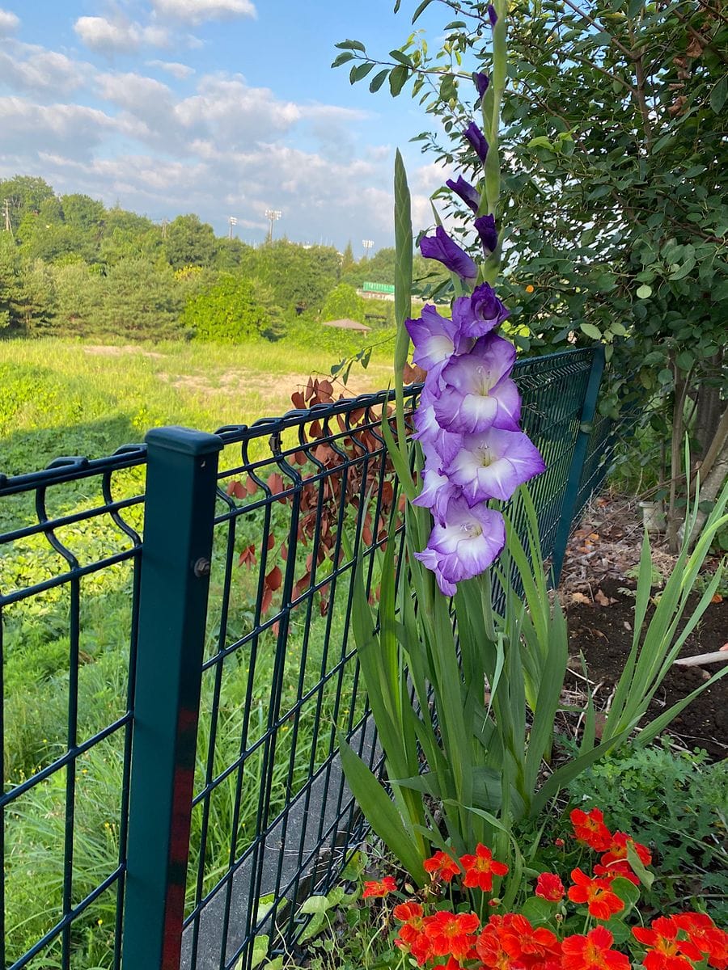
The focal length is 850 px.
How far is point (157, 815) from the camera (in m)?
0.786
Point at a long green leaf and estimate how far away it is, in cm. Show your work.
Pixel: (379, 811)
Edge pixels: (339, 737), (422, 883)
Apparent size = √((422 − 339)² + (883 − 737)²) = 168 px
Actual size ≈ 21.5 cm
Depth = focal length × actual size ÷ apparent size = 850 × 21.5 ÷ 168 = 108.8 cm
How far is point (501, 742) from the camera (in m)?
1.104
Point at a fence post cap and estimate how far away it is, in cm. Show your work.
Pixel: (184, 440)
Edge pixels: (146, 435), (222, 445)
Apparent size = √((222 − 146)² + (445 − 435)²) = 77 px
Actual size ≈ 6.5 cm
Depth = focal length × actual size ÷ apparent size = 850 × 6.5 ÷ 77 = 71.8 cm
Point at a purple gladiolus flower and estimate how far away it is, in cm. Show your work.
Pixel: (493, 465)
Edge pixels: (446, 479), (538, 451)
Apparent size = √((538 − 446)² + (479 − 451)²) = 96 px
Actual size ≈ 10.2 cm
Depth = focal length × actual size ÷ apparent size = 850 × 10.2 ÷ 96 = 90.3 cm
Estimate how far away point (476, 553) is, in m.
0.934
